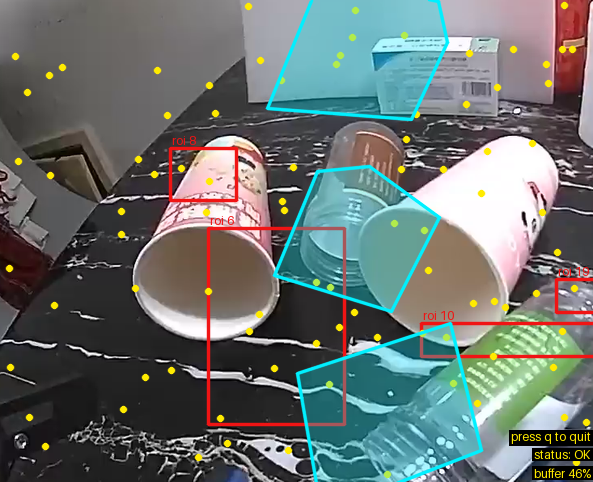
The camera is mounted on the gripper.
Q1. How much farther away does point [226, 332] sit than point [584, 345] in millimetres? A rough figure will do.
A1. roughly 134 mm

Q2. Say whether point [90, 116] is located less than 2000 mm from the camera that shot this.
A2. yes

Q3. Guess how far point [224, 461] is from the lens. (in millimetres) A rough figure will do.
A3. roughly 256 mm

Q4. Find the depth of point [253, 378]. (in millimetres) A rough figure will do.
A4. roughly 294 mm

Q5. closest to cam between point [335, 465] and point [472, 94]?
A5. point [335, 465]

